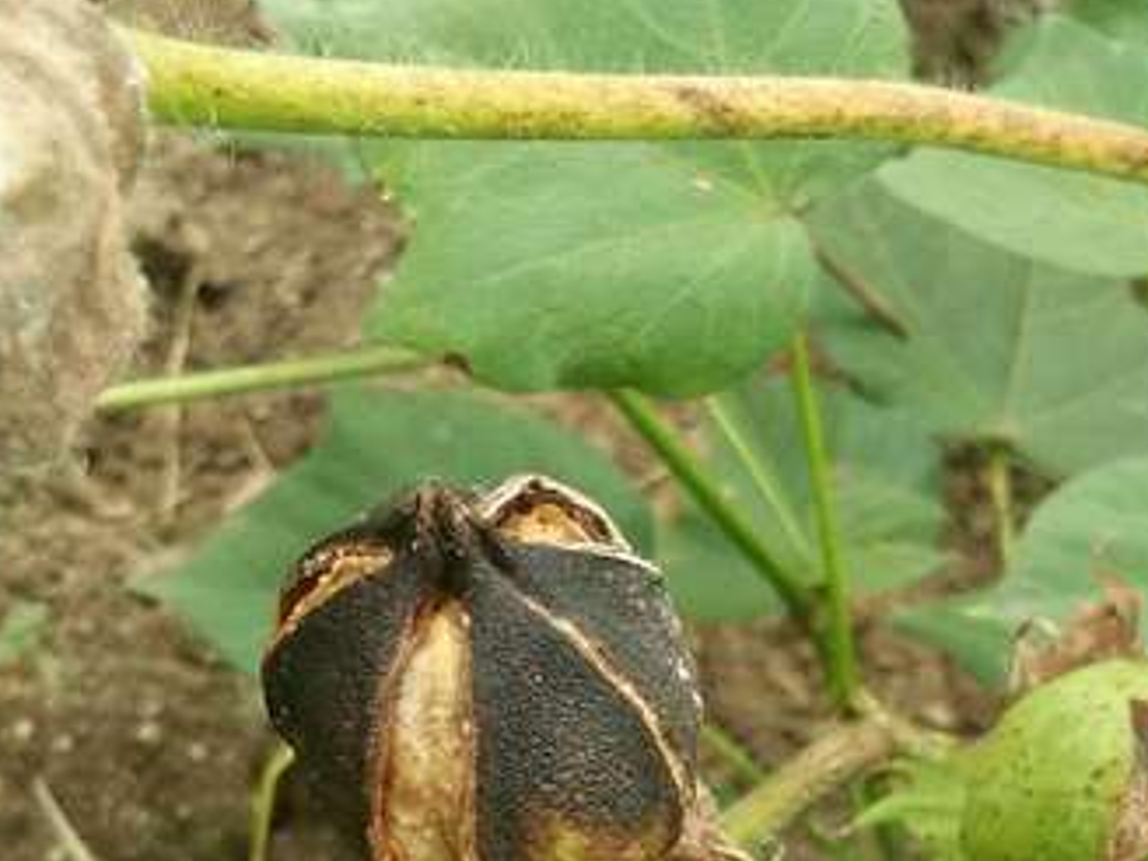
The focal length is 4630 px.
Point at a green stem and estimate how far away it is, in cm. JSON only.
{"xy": [827, 530], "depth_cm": 56.0}
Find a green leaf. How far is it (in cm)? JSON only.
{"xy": [617, 211], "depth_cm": 50.8}
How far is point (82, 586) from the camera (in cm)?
68.3
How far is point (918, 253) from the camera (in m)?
0.66
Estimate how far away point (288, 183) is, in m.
0.73
